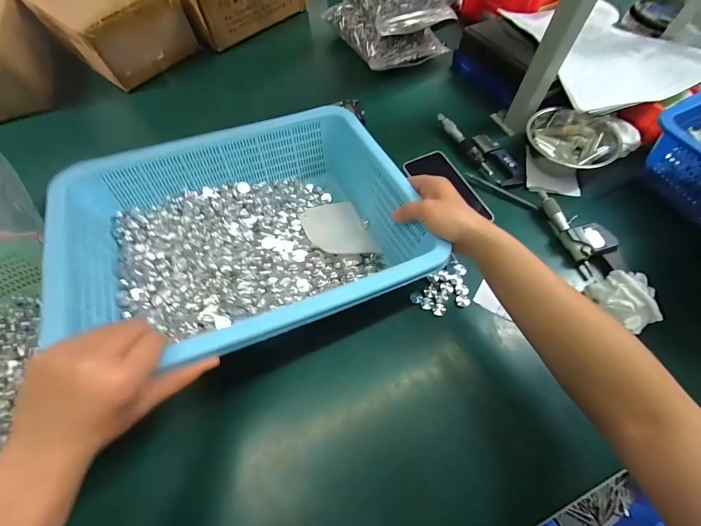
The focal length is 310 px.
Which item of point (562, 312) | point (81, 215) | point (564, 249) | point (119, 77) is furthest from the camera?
point (119, 77)

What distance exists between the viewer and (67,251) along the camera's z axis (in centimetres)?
29.7

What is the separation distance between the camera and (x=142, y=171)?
15.20 inches

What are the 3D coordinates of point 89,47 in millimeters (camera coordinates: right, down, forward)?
(-486, -402, 568)

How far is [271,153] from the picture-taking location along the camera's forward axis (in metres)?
0.439

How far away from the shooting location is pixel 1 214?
426 millimetres

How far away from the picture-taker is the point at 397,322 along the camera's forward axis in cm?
41.9

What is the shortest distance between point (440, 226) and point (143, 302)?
0.320 metres

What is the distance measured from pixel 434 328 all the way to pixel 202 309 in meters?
0.279

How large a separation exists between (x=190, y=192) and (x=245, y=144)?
0.101 meters

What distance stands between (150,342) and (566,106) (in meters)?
0.631

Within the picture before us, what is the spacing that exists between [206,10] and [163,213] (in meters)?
0.519

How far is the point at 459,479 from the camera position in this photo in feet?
1.159

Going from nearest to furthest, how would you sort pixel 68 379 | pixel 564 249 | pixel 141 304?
pixel 68 379 < pixel 141 304 < pixel 564 249

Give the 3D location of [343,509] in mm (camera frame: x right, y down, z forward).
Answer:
(-9, 299, 370)

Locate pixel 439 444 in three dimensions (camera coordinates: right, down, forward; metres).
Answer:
(0.110, 0.223, 0.375)

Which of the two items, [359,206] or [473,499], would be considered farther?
[359,206]

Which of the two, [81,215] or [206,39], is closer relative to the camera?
[81,215]

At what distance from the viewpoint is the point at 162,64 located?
26.36 inches

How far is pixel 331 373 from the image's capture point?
0.432 meters

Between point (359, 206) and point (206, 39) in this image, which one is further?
point (206, 39)

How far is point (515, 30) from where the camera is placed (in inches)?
21.54

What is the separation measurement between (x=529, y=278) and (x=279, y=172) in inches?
14.12
